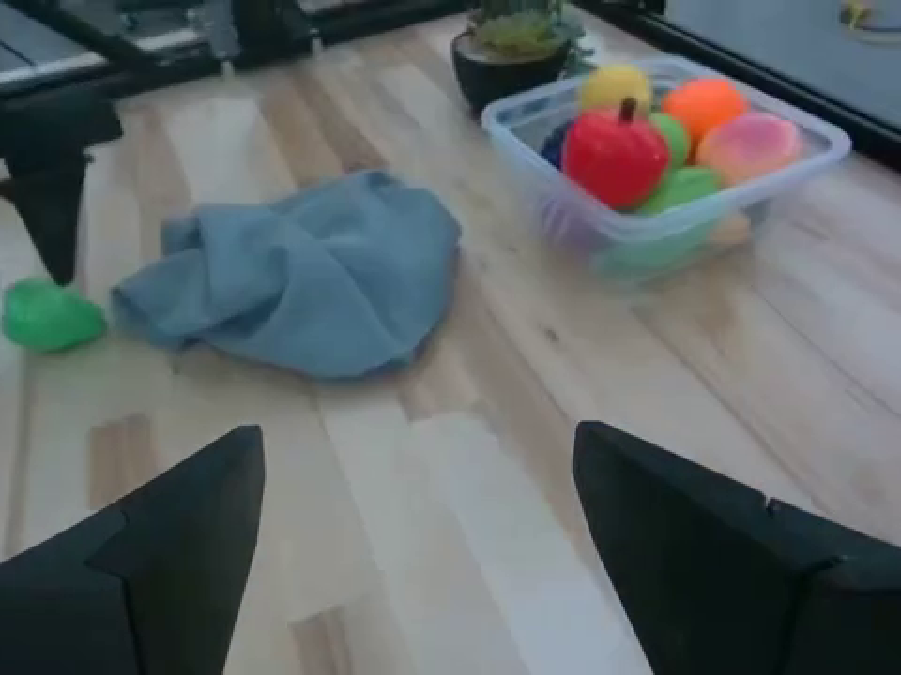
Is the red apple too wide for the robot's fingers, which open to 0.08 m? No.
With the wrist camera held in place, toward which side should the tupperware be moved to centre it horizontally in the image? Left.
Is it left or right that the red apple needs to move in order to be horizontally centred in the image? Left.
